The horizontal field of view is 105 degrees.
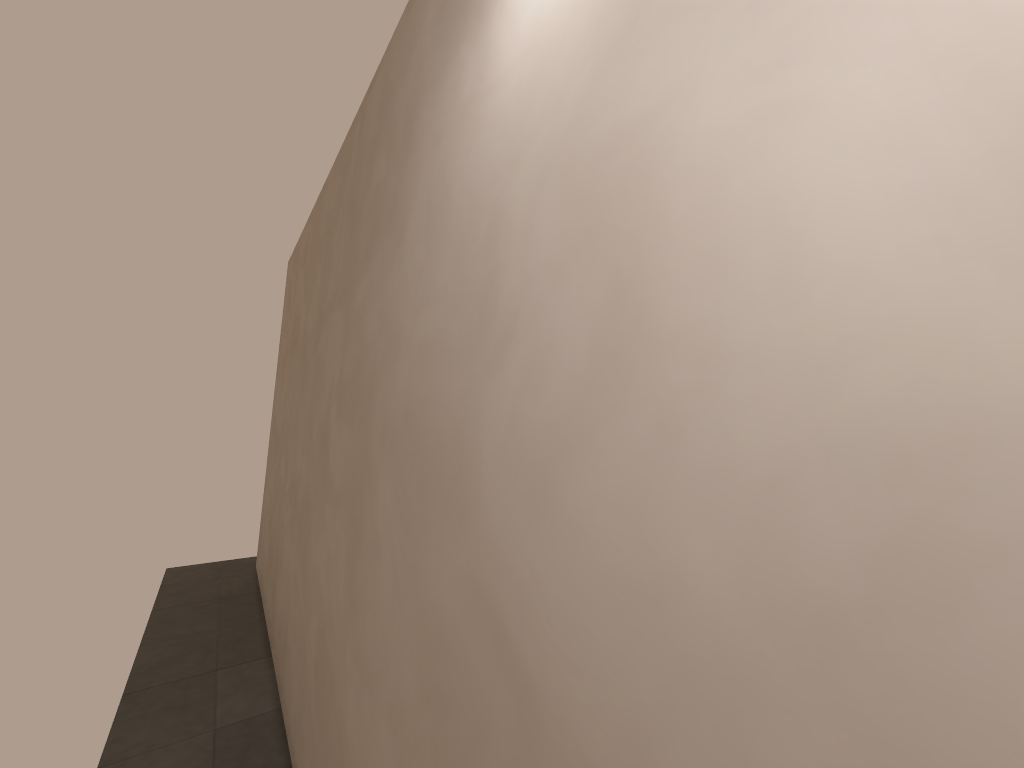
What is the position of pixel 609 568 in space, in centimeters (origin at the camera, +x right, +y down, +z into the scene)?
(10.2, 19.3, 41.6)

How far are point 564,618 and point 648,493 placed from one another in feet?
0.639

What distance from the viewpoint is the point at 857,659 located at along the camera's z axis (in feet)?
0.832

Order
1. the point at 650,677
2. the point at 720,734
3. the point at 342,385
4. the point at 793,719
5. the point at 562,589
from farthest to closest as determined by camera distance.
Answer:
the point at 342,385, the point at 562,589, the point at 650,677, the point at 720,734, the point at 793,719

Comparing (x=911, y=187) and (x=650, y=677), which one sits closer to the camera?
(x=911, y=187)

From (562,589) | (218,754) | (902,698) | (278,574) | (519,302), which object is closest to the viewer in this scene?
(902,698)

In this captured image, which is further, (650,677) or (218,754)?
(218,754)

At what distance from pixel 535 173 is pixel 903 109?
42.0 centimetres

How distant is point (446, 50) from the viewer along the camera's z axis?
92.8 cm

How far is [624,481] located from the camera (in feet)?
1.348

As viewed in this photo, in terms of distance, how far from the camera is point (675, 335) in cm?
37.9

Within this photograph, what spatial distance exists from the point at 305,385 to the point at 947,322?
234.2 centimetres

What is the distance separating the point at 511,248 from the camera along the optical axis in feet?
2.050

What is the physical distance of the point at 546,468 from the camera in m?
0.510

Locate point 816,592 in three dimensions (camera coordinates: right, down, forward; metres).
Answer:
(0.210, 0.144, 0.274)

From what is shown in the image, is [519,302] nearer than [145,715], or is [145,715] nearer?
[519,302]

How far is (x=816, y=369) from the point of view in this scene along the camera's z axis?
28.6cm

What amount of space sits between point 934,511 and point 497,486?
18.03 inches

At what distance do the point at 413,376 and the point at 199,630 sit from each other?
2683mm

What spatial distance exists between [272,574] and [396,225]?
244.1 centimetres

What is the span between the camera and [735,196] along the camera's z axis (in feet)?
1.132

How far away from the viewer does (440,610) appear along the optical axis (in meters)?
0.701

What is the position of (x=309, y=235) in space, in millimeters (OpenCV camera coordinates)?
(-1310, -961, 2572)
